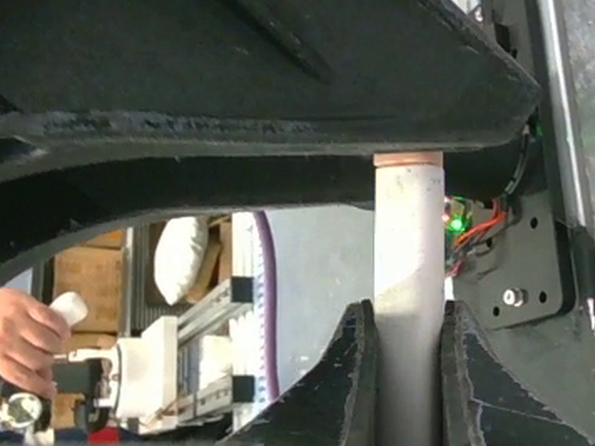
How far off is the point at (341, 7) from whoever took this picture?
roughly 4.6 in
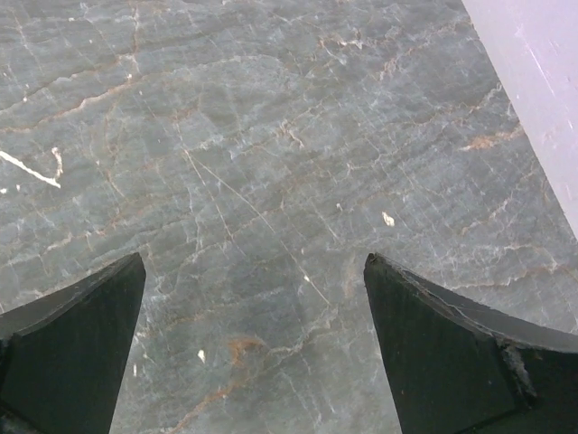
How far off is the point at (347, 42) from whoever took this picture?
roughly 12.3 in
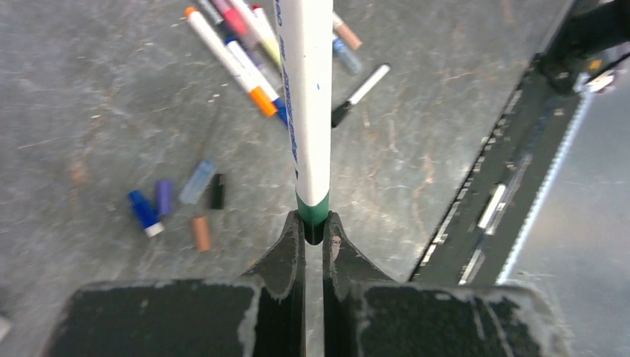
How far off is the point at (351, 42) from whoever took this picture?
roughly 14.1 in
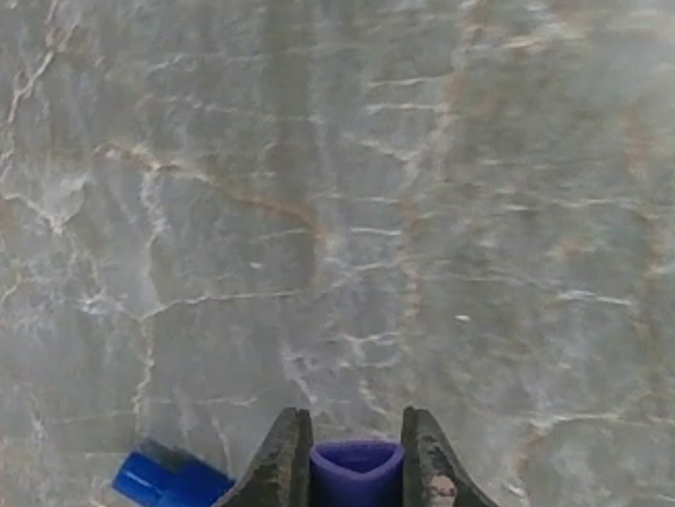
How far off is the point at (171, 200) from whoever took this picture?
roughly 6.5 in
